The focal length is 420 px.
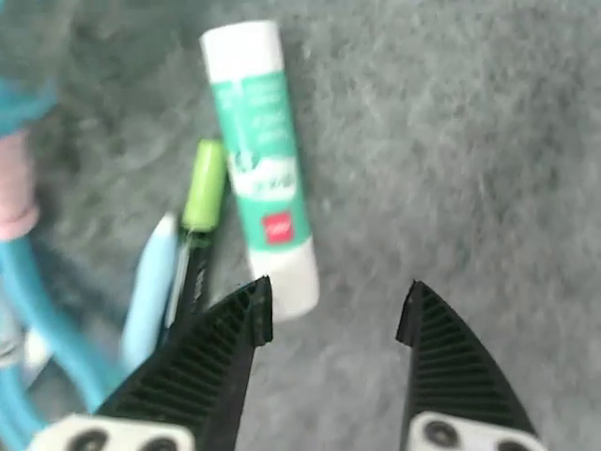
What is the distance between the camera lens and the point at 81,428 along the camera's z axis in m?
0.07

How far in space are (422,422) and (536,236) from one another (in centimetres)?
10.3

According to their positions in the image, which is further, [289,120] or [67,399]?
[67,399]

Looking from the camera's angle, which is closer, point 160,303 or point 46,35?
point 46,35

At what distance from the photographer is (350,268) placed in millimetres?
148

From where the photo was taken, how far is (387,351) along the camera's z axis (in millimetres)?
161

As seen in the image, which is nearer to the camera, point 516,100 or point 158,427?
point 158,427

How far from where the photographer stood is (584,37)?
133mm

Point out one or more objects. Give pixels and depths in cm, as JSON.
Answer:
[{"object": "glue stick", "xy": [258, 179], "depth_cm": 11.7}, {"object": "green-capped pen", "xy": [202, 188], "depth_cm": 12.5}]

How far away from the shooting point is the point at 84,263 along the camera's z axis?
13.7 cm

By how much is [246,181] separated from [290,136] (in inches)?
0.69

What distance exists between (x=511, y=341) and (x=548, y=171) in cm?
6.7

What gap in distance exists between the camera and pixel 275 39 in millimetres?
111

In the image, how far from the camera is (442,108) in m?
0.14

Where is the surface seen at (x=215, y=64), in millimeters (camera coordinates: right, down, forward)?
(-25, -42, 111)

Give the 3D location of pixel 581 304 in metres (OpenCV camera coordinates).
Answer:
(0.106, 0.031, 0.165)

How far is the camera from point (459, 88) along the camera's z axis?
13.3cm

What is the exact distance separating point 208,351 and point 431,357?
0.167 ft
